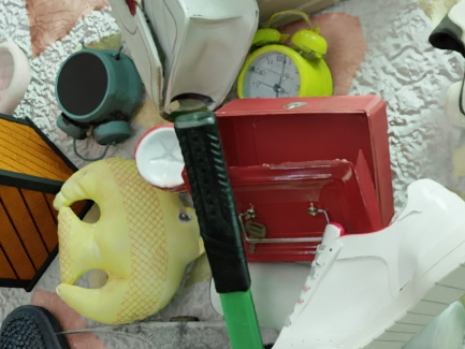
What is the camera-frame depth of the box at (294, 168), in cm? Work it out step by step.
Edge pixels: (228, 176), (392, 176)
True span parallel to the image plane ~ 14.6 cm
Span in pixels = 392 - 228 = 164 px
Focal length ~ 990 px
Distance from the camera = focal length * true span / span in pixels = 990 * 14.6 / 164 = 88.1 cm
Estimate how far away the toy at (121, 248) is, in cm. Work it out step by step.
Edge pixels: (118, 157), (118, 325)
True span parallel to the image plane ~ 16.6 cm
Span in pixels = 325 - 157 = 168 px
Distance from the camera = focal length * true span / span in pixels = 990 * 16.6 / 168 = 97.8 cm
